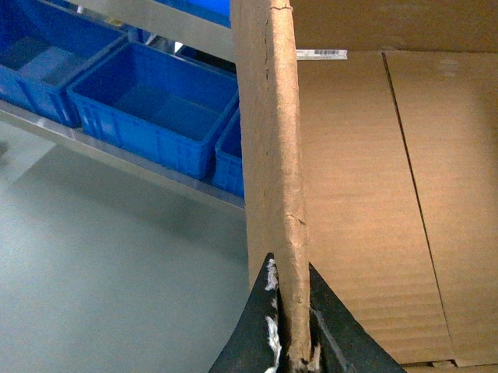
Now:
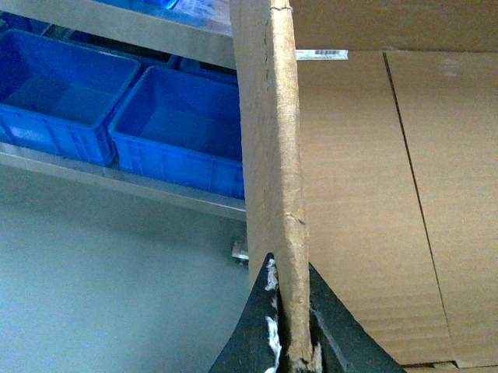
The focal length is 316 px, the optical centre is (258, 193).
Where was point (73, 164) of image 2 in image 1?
[170, 173]
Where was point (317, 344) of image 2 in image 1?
on the gripper
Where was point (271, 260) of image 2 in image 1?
on the gripper
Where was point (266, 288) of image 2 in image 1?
on the gripper
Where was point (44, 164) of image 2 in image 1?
[144, 170]
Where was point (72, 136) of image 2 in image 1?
[178, 149]
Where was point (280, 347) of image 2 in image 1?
on the gripper
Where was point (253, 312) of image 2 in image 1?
on the gripper
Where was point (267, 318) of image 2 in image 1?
on the gripper
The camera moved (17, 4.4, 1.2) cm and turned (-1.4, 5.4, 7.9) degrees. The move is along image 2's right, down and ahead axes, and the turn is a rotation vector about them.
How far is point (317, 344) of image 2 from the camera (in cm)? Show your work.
In image 1: it moves with the camera, so can't triangulate
Depth by eye ≈ 6.6 cm
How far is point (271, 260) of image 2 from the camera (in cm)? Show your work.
In image 1: it moves with the camera, so can't triangulate
Depth by eye ≈ 8.3 cm
